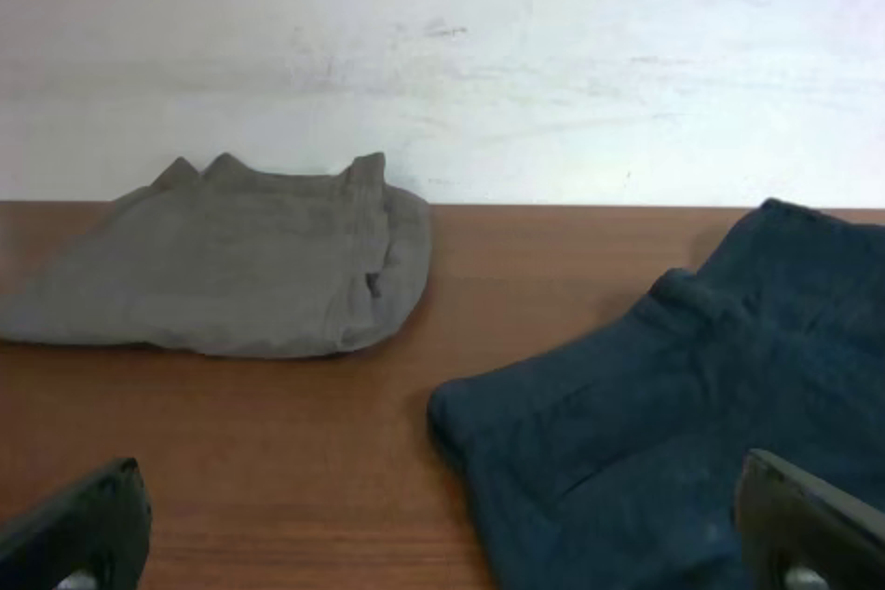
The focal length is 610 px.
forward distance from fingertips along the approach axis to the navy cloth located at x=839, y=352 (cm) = 26.4
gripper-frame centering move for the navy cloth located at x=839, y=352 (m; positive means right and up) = [0.260, -0.150]
